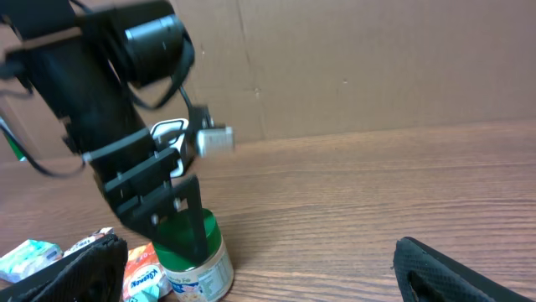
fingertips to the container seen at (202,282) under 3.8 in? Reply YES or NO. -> NO
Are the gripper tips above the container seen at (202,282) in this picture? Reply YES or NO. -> YES
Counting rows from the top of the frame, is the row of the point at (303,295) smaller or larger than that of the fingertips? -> larger
